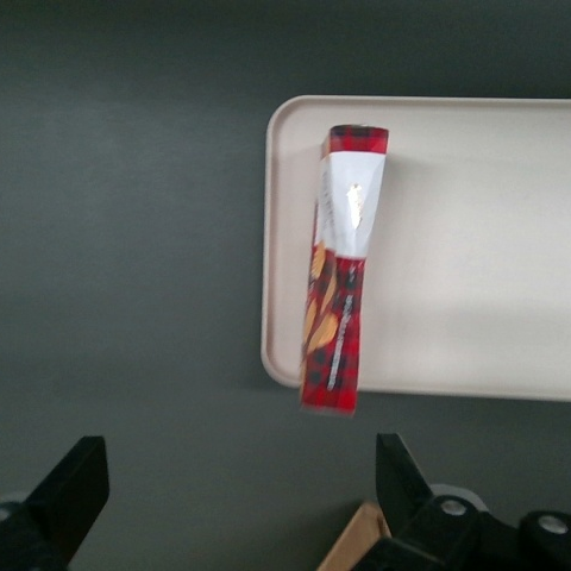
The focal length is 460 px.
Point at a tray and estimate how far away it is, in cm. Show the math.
Pixel: (508, 278)
Edges: (455, 394), (459, 99)
Span in pixels = sqrt((459 - 455)^2 + (394 - 99)^2) = 295 px
True span: about 26.9 cm
Distance = focal length * true span / span in pixels = 460 * 26.9 / 295 = 41.9 cm
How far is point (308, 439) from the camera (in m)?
0.463
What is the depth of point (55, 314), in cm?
46.2
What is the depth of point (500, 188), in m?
0.408
